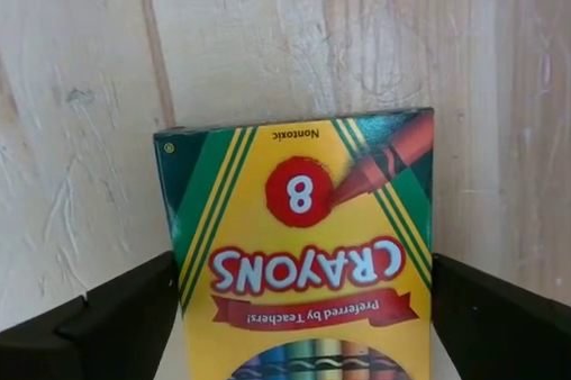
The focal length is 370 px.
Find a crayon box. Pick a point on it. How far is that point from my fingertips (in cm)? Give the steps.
Where the fingertips would meet: pixel (304, 266), depth ≈ 10.9 cm
Crayon box: pixel (298, 202), depth ≈ 8.9 cm
Forward = object depth − fingertip depth = 8.9 − 10.9 = -2.0 cm
Right of the fingertips ≈ -0.3 cm
Down from the fingertips ≈ -1.9 cm
Total distance = √(forward² + right² + down²) = √((-2.0)² + (-0.3)² + (-1.9)²) = 2.8 cm
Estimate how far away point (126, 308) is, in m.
0.073
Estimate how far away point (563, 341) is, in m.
0.060
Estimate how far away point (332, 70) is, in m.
0.091
